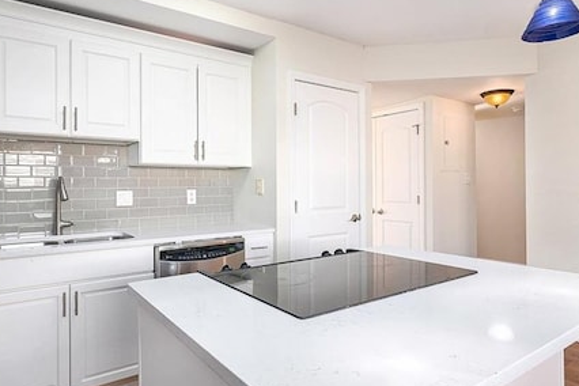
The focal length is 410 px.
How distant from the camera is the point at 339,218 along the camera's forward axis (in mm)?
3508

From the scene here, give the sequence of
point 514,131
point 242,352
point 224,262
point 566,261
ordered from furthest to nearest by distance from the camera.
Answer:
1. point 514,131
2. point 566,261
3. point 224,262
4. point 242,352

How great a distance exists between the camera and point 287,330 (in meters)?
1.00

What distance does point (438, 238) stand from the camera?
14.7 ft

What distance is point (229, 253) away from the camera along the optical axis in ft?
9.06

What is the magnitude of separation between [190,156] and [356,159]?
1459 millimetres

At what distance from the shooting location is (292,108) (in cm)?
317

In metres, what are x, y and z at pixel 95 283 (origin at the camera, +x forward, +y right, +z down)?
(2.38, -1.07, 0.49)

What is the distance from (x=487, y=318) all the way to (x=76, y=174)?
103 inches

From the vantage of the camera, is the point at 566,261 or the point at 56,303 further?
the point at 566,261

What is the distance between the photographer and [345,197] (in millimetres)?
3560

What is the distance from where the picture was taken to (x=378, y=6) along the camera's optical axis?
2751 millimetres

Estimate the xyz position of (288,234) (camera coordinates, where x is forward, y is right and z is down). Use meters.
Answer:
(3.19, 0.00, 0.31)

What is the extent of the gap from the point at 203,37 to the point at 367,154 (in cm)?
171

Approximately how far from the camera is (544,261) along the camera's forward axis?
11.1 feet

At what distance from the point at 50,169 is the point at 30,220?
0.34 metres

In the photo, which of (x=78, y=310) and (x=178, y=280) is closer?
(x=178, y=280)

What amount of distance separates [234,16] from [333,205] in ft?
5.50

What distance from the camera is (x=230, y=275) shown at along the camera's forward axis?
1.57m

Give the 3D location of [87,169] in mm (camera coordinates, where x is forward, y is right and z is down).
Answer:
(2841, -1361, -170)

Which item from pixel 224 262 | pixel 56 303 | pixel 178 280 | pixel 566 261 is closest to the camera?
pixel 178 280

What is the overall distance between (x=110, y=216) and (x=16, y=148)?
705mm
